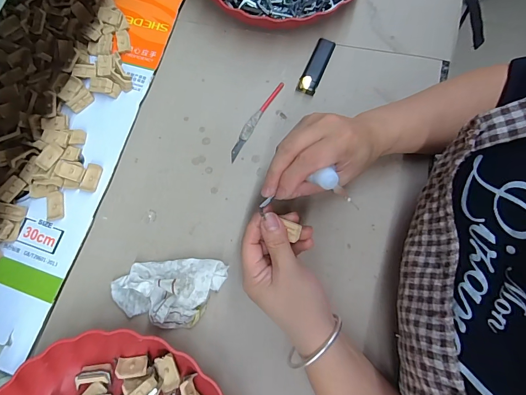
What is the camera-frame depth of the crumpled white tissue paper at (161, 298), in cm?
34.2
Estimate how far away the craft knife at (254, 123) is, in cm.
40.5
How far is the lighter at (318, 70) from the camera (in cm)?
42.3
